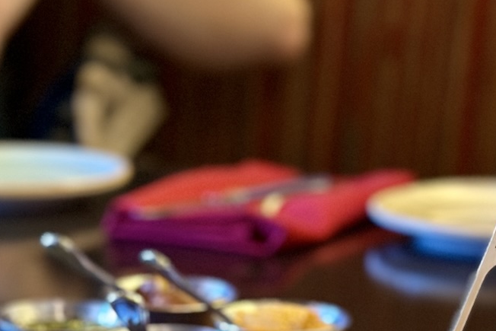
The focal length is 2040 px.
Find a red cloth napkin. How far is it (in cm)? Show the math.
Location: (245, 217)
Edge pixels: (103, 219), (411, 178)
Apparent size = √((411 - 103)² + (219 - 178)²) = 311 px
True size ≈ 20.1 cm
Depth = focal length · true size / apparent size = 2040 · 20.1 / 311 = 131.8 cm
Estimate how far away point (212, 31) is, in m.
1.898
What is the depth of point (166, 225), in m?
1.305
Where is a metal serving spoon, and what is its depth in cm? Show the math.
Location: (180, 281)
Edge pixels: (141, 250), (233, 326)
Apparent size = √((233 - 141)² + (326 - 250)²) = 119 px
True size ≈ 5.8 cm
Depth = focal length · true size / apparent size = 2040 · 5.8 / 119 = 99.4 cm
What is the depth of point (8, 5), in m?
1.670
